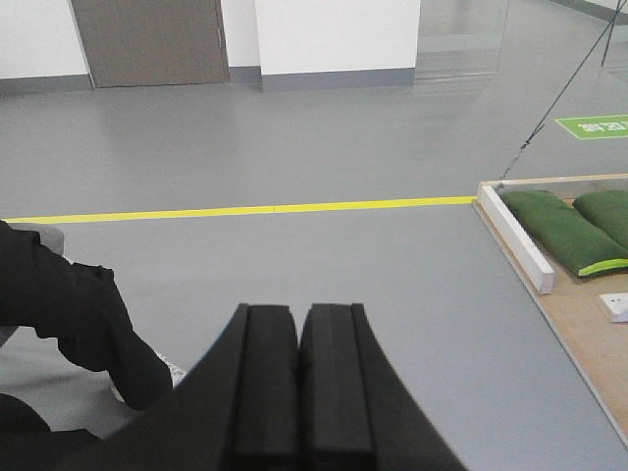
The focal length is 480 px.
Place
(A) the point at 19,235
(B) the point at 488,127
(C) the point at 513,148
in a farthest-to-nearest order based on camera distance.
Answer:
1. (B) the point at 488,127
2. (C) the point at 513,148
3. (A) the point at 19,235

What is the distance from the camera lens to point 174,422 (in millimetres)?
86

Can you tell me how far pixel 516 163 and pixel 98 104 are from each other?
247.2 centimetres

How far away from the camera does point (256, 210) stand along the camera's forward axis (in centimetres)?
190.1

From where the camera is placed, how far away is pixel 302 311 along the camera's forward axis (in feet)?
4.59

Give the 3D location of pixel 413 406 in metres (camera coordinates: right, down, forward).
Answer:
(0.023, 0.039, 0.098)

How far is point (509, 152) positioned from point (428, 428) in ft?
7.59

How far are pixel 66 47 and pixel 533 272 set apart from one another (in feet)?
10.21

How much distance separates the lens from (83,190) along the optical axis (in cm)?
212.6

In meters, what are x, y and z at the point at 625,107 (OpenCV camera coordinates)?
(1.702, -0.560, 2.561)

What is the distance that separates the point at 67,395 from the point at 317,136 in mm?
1659

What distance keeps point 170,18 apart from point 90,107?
2.488 feet

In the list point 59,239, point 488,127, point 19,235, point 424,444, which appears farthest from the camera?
point 488,127

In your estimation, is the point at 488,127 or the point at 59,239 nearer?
the point at 59,239

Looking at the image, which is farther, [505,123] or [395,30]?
[395,30]

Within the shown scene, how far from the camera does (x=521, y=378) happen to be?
117.1 cm

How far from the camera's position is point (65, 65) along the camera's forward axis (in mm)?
3273

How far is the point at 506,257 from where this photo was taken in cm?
156.0

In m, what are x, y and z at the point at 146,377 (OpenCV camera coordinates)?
(-0.311, 0.329, 0.984)

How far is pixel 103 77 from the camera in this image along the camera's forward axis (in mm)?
3324

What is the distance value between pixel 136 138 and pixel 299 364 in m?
2.65

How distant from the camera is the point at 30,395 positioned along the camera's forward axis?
1207 mm

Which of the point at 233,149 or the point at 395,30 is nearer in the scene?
the point at 233,149
